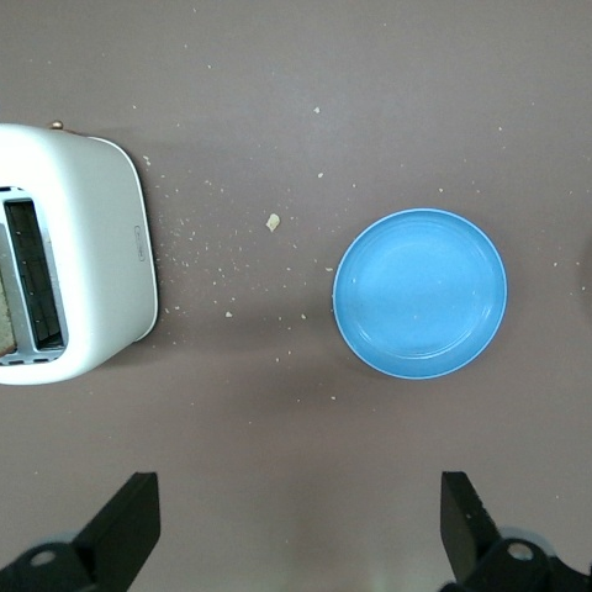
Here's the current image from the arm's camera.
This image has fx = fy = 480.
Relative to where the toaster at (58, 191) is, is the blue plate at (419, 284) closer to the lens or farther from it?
farther
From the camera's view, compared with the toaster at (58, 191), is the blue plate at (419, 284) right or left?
right
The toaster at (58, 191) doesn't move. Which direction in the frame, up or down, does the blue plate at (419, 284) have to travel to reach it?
up
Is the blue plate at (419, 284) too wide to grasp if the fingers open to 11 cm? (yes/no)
Yes
